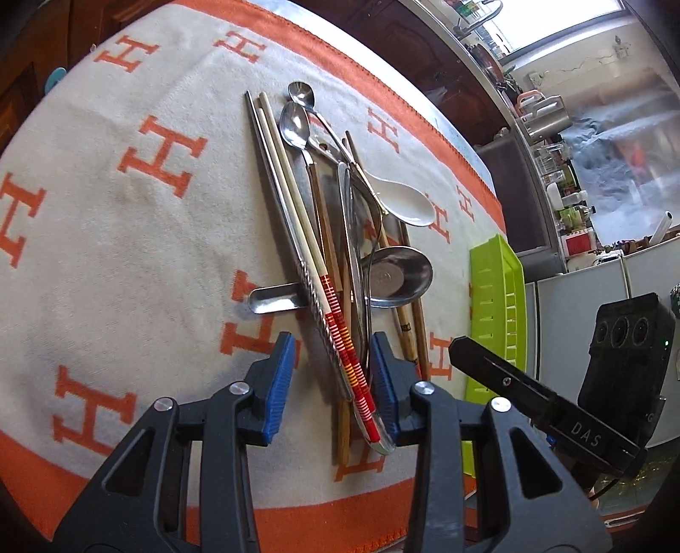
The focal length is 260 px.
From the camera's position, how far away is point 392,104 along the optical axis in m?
0.28

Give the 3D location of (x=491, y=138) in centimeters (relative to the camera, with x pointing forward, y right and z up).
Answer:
(93.2, 72.5, 59.2)

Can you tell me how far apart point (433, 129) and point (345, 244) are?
0.30 m

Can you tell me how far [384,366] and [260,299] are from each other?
71 millimetres

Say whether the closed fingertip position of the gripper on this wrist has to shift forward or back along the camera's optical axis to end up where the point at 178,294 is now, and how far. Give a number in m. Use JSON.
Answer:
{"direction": "back", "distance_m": 0.019}

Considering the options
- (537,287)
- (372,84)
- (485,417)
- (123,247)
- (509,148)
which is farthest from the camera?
(509,148)

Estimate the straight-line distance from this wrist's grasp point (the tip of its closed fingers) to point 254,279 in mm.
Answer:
52

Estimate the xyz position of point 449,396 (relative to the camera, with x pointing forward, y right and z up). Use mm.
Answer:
(74, 39, -43)

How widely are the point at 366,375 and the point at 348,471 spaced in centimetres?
7.5

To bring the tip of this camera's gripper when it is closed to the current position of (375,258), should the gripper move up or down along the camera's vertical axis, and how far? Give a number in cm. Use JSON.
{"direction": "up", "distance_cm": 4.0}

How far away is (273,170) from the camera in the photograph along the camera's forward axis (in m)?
0.15

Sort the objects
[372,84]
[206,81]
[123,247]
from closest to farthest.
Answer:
[123,247] → [206,81] → [372,84]

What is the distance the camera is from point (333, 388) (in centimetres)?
15.1

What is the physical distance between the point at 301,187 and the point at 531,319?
79.3 centimetres

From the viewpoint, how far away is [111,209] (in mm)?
95

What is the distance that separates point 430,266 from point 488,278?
0.16 meters

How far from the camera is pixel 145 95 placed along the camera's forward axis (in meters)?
0.11

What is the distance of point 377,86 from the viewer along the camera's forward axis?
0.28 metres

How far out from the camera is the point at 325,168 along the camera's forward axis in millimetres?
187

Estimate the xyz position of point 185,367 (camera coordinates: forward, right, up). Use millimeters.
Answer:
(105, -71, -48)

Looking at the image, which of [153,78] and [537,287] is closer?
[153,78]

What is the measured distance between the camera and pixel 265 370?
9.5 centimetres

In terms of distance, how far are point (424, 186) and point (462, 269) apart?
0.11 m

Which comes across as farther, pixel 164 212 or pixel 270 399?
pixel 164 212

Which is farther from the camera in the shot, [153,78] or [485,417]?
[153,78]

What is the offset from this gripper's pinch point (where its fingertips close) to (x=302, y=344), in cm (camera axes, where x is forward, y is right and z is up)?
(1.5, -1.7, -1.0)

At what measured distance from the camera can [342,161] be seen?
0.622 feet
